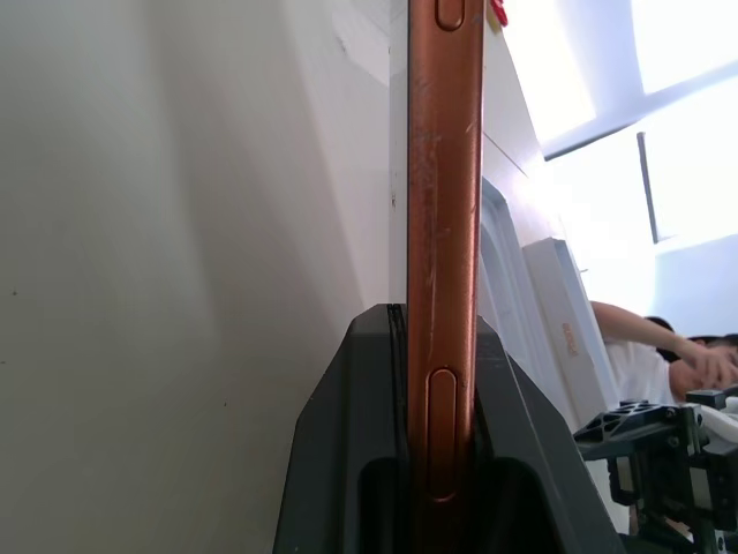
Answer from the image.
camera depth of the spot at pixel column 130, row 176 ... 9.7 cm
the spot at pixel column 436, row 427 depth ... 6.0 cm
the spot at pixel column 464, row 484 observed depth ... 6.1 cm
which farther the spot at pixel column 122, row 169 vs the spot at pixel column 662, row 509 ... the spot at pixel column 662, row 509
measured distance the spot at pixel column 662, row 509 to the spot at pixel column 464, row 484 ... 23.3 cm
the spot at pixel column 77, row 105 distance from lens ... 9.2 cm
